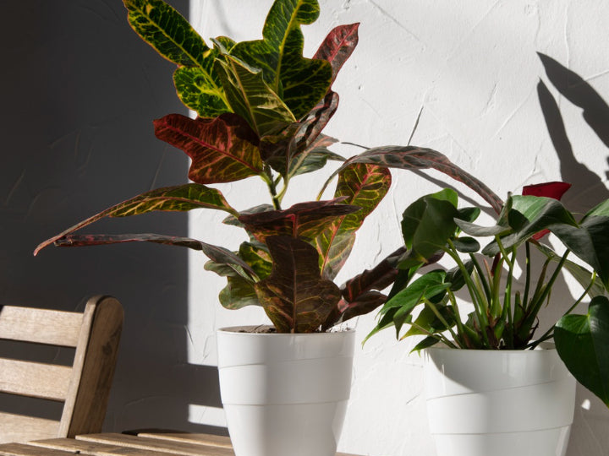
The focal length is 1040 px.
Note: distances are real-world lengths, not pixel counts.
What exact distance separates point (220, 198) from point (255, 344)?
0.65 ft

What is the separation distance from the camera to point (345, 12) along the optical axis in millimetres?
1481

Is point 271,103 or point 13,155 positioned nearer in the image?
point 271,103

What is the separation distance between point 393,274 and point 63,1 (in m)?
0.89

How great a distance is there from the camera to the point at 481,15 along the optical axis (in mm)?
1346

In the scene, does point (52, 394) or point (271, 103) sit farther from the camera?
point (52, 394)

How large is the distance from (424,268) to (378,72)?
28cm

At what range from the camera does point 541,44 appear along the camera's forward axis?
4.23 feet

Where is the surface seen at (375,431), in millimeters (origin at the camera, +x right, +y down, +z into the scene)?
(100, 283, 1446)

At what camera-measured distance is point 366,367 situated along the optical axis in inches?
57.1

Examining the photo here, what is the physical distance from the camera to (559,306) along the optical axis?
4.19 feet

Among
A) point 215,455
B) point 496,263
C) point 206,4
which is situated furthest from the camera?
point 206,4

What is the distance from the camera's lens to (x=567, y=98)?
1268 millimetres

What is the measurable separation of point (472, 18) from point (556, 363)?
1.65 ft

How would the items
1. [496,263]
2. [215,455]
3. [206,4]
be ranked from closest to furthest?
[496,263]
[215,455]
[206,4]

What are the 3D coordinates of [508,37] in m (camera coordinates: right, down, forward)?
(0.26, -0.25, 1.32)

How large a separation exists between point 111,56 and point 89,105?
0.31 feet

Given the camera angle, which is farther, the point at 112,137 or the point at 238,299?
the point at 112,137

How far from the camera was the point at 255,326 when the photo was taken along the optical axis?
4.70ft

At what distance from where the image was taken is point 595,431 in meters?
1.25

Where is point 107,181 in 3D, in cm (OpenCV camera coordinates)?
(-33, -8, 176)

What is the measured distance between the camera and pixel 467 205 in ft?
4.52

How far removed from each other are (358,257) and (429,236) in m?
0.42
